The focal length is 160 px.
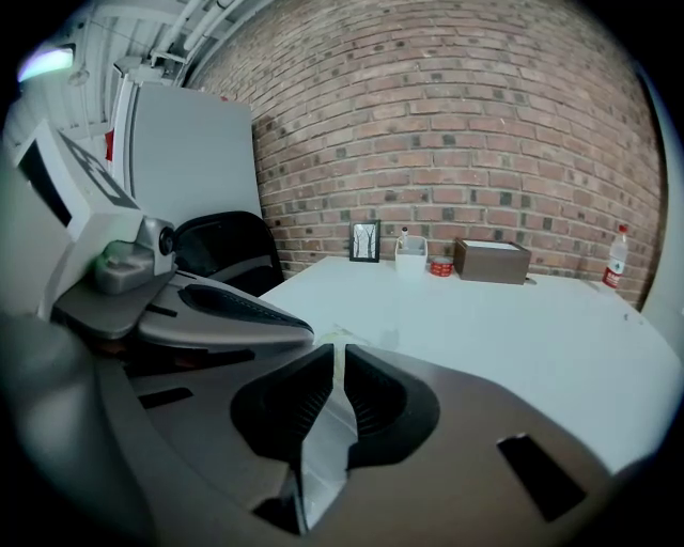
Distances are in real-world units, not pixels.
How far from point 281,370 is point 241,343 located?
23mm

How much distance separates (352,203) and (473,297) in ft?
1.57

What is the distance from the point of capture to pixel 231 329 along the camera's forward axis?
0.206ft

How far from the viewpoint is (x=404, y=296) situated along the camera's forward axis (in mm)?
353

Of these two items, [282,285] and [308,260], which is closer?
[282,285]

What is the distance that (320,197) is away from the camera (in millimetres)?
605

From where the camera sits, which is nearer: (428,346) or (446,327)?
(428,346)

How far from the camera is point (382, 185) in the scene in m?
0.50

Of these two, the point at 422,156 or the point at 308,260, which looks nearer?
the point at 422,156

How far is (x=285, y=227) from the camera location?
2.402 ft

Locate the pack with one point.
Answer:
(352, 338)

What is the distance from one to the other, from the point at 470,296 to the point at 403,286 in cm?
16.4

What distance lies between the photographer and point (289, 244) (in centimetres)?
76.3

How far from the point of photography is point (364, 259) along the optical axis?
57.5 centimetres

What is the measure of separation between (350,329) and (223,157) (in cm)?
72.7

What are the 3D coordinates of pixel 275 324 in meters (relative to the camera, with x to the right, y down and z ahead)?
(-0.040, 0.033, 0.091)

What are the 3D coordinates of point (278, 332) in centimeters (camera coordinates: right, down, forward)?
(-3.6, 3.7, 8.6)

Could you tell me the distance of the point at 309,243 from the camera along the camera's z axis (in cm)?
71.0
